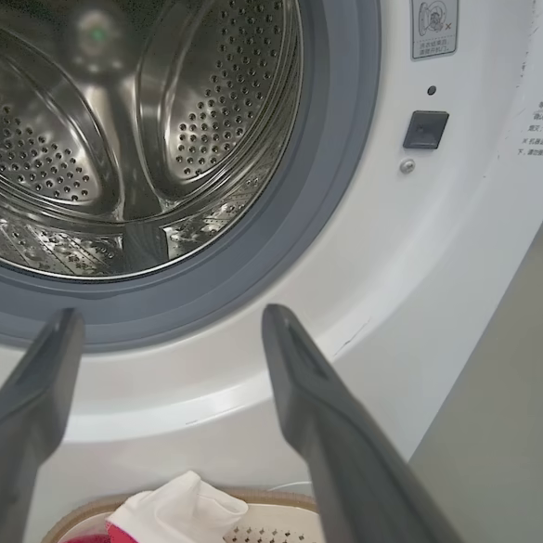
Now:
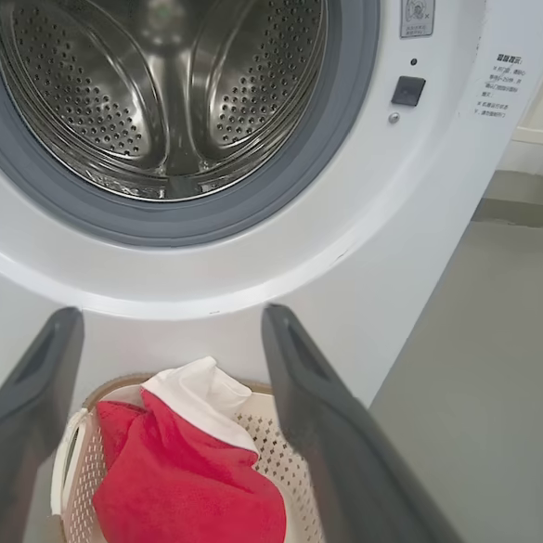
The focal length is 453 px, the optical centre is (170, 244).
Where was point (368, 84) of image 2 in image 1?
[371, 125]
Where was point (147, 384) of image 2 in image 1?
[115, 517]
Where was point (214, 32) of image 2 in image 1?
[160, 53]
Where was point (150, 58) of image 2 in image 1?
[87, 88]
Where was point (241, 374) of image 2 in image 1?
[235, 482]
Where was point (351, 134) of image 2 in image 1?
[350, 191]
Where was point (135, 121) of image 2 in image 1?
[80, 161]
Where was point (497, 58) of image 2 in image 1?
out of view
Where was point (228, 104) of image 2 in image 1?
[186, 133]
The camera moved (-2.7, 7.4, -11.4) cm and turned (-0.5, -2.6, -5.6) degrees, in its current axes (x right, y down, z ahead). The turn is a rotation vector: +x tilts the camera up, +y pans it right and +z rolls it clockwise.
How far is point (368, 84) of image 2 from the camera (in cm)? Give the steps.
Same point in image 1: (371, 125)
Lens distortion: small
With the camera's turn undone = (371, 125) rotated by (0.5, 2.6, 5.6) degrees = (408, 140)
Disparity in y = 140 - 84 = 56 px
Pixels from centre = 140 - 244 = -104 px
Depth = (focal length * move down - pixels from centre * move ahead) / disparity = (453 * 7.4 - (-104) * (-11.4)) / 56 = (3352.2 - 1185.6) / 56 = 2166.6 / 56 = 38.7 cm
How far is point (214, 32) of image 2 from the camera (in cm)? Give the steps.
Same point in image 1: (160, 53)
Lens distortion: small
With the camera's turn undone = (160, 53) rotated by (0.5, 2.6, 5.6) degrees = (199, 49)
Disparity in y = 49 - 32 = 17 px
Pixels from centre = 49 - 244 = -195 px
Depth = (focal length * move down - pixels from centre * move ahead) / disparity = (453 * 7.4 - (-195) * (-11.4)) / 17 = (3352.2 - 2223) / 17 = 1129.2 / 17 = 66.4 cm
